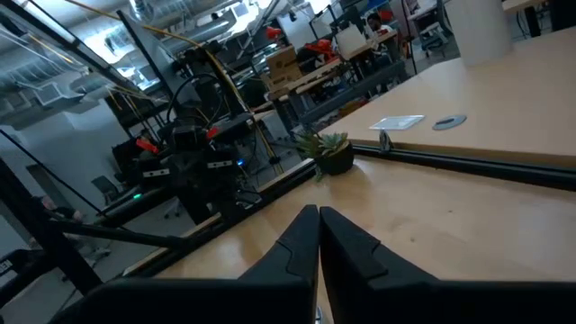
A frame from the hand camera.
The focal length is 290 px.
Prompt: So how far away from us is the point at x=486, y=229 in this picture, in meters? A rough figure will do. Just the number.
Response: 0.35

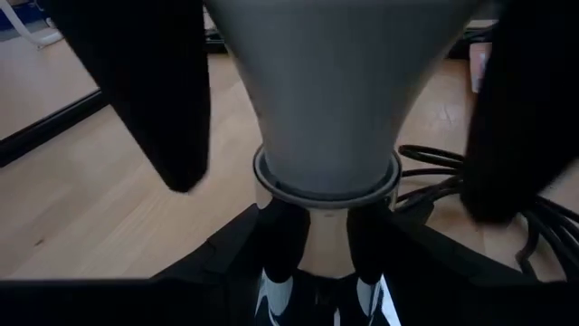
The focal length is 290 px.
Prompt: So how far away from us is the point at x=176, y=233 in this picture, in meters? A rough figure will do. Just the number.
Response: 0.22

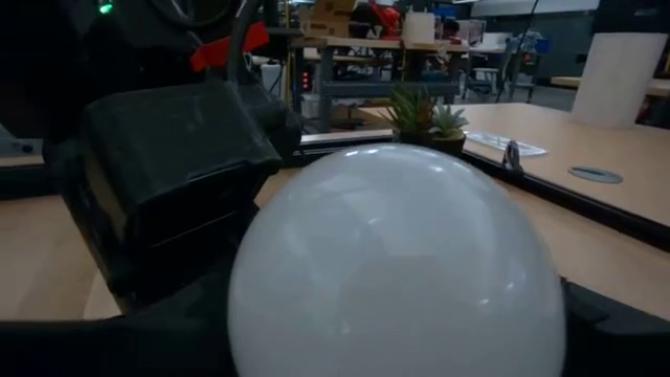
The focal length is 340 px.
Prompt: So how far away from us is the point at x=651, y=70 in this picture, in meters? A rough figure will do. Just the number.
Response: 0.89

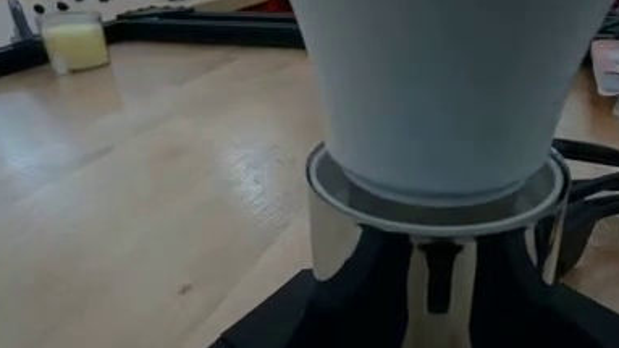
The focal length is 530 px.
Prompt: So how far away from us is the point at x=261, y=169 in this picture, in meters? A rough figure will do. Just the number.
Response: 0.26

